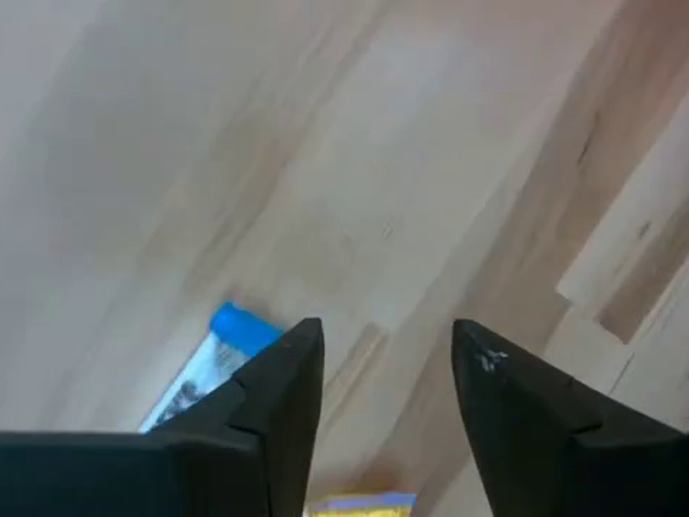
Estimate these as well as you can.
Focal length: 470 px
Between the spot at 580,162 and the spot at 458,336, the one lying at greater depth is the spot at 580,162.
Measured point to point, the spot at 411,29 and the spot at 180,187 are 9.0 cm apart.
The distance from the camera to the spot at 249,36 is 14.3 cm.
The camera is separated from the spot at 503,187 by 16.6 cm.
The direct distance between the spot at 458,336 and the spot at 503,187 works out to 8.6 cm.
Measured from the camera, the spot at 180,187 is 14.6 cm away.
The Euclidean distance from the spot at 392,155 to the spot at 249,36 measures 5.8 cm.
